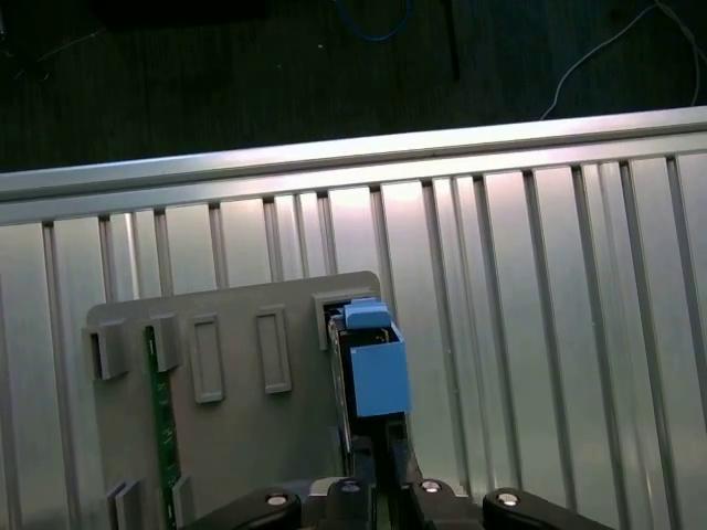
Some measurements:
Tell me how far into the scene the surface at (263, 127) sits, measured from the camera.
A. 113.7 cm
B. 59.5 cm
A.
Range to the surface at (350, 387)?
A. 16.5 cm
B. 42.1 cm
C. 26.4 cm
A.
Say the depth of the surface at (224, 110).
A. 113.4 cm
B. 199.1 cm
A.
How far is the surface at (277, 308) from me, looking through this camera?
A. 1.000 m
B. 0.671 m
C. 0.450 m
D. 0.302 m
D.
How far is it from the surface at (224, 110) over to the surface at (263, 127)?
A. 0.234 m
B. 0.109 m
B.
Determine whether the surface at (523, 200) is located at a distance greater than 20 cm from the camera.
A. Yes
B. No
A.
